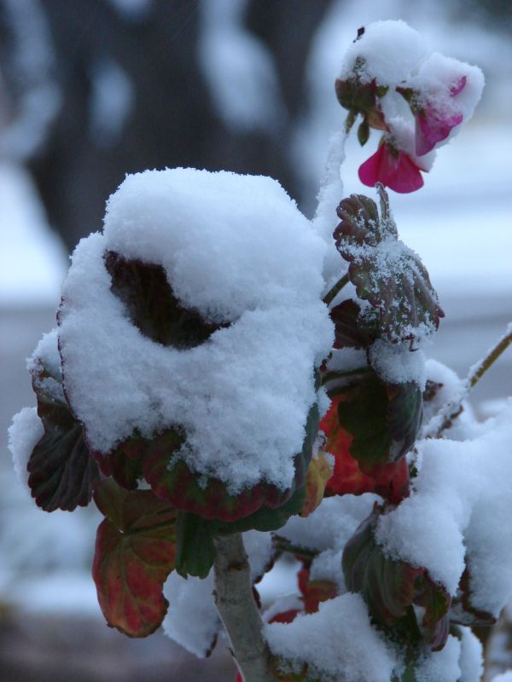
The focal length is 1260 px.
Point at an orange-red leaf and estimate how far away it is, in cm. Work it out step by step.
Location: (133, 557)
Endpoints: (133, 491), (135, 636)
Apparent span = sqrt((135 - 133)**2 + (636 - 491)**2) = 145 px
Actual span ~ 4.7 cm
Distance = focal length * actual span / apparent span = 1260 * 4.7 / 145 = 40.8 cm
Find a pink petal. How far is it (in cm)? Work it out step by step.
Location: (391, 170)
Endpoints: (362, 164), (422, 179)
Apparent span = sqrt((422 - 362)**2 + (179 - 164)**2) = 62 px
Actual span ~ 2.3 cm
Distance = focal length * actual span / apparent span = 1260 * 2.3 / 62 = 46.7 cm
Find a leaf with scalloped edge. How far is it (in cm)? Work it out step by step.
Location: (211, 488)
Endpoints: (144, 477), (303, 481)
Apparent span = sqrt((303 - 144)**2 + (481 - 477)**2) = 159 px
Actual span ~ 4.4 cm
Distance = focal length * actual span / apparent span = 1260 * 4.4 / 159 = 34.9 cm
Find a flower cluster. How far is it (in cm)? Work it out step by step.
Location: (404, 103)
Endpoints: (398, 21), (410, 190)
Apparent span = sqrt((410 - 398)**2 + (190 - 21)**2) = 169 px
Actual span ~ 5.9 cm
Distance = focal length * actual span / apparent span = 1260 * 5.9 / 169 = 44.0 cm
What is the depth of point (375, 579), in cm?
41.2
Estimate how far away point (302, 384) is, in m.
0.36
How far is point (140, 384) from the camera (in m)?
0.35
